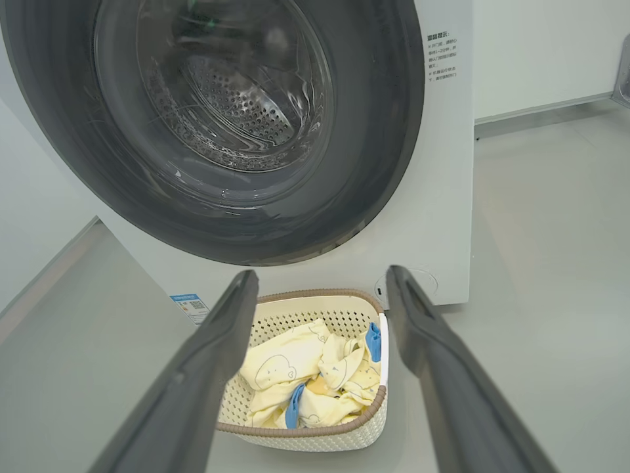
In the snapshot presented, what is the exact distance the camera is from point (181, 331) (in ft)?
2.546

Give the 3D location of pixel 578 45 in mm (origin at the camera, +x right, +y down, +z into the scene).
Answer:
(712, -518, 836)

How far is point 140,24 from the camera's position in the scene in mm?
368

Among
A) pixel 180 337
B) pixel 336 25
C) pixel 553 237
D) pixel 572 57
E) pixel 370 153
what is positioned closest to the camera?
pixel 336 25

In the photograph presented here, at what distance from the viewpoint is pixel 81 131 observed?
1.372ft

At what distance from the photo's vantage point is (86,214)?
50.49 inches

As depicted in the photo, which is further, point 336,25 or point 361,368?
point 361,368

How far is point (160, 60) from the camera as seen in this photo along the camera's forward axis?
408 mm

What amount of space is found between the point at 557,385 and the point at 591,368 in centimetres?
6.0

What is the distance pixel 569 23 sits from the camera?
31.70 inches

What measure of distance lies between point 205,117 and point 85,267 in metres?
1.003

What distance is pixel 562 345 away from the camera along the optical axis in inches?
19.89

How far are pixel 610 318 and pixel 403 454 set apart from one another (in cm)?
40.5

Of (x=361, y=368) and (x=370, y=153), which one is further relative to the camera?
(x=361, y=368)

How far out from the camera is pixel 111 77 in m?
0.399

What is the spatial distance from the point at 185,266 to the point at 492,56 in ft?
3.120

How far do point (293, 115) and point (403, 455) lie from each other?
1.639ft

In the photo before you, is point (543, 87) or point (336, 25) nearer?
point (336, 25)

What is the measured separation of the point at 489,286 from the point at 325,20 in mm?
548

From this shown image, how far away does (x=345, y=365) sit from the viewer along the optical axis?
1.578 feet

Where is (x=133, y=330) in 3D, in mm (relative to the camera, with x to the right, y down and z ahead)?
(-461, 239, 834)

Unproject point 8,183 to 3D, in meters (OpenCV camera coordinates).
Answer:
(-0.970, -0.167, 1.019)

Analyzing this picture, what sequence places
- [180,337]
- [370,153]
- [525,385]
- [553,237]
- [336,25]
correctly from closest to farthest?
[336,25] → [370,153] → [525,385] → [553,237] → [180,337]
